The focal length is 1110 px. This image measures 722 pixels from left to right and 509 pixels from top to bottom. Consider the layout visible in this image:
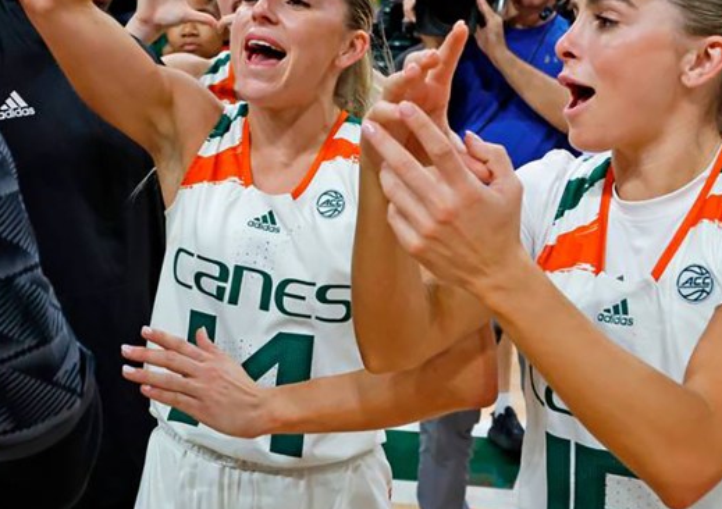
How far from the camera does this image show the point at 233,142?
6.85 ft

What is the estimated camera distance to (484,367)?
162 cm

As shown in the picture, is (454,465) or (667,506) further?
(454,465)

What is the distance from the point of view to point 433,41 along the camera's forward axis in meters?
2.71

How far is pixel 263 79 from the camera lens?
81.8 inches

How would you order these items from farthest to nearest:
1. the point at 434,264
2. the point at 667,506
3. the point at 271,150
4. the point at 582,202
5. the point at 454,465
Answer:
the point at 454,465, the point at 271,150, the point at 582,202, the point at 667,506, the point at 434,264

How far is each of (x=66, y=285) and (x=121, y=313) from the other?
0.39 feet

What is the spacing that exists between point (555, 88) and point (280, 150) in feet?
4.27

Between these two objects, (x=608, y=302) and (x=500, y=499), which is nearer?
(x=608, y=302)

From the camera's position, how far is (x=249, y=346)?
1.95 metres

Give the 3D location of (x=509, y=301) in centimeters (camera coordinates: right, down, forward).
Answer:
(15, 5, 113)

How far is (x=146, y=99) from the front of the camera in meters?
2.06

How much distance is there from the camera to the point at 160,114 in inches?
82.8

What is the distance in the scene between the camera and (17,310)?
1.01 meters

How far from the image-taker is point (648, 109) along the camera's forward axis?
1.54 metres

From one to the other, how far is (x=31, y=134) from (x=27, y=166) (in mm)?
64

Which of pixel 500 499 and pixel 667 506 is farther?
pixel 500 499

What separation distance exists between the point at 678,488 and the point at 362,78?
1.29 meters

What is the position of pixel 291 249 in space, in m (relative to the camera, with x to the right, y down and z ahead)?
(-0.12, -0.01, 1.94)

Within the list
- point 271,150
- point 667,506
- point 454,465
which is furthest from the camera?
point 454,465

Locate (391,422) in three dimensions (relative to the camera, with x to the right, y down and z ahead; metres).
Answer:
(0.05, 0.25, 1.68)

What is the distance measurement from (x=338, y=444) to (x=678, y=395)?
83cm

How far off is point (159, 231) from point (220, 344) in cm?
48
